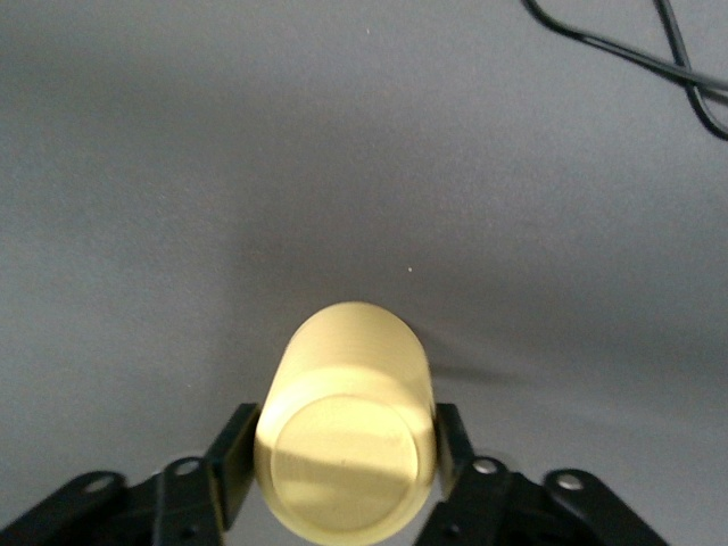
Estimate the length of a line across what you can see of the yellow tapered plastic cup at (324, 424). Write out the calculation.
Physical span ≈ 5.4 cm
Edge pixels: (258, 424), (432, 424)
Span in the image = 432 − 258 = 174 px
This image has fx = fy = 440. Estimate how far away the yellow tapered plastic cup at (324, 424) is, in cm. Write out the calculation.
Depth = focal length × physical span / span in the image = 440 × 5.4 / 174 = 13.7 cm
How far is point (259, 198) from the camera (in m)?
0.213
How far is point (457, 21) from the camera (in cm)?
20.8
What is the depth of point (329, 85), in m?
0.210
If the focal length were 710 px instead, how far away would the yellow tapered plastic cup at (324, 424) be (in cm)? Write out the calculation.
Depth = focal length × physical span / span in the image = 710 × 5.4 / 174 = 22.0 cm
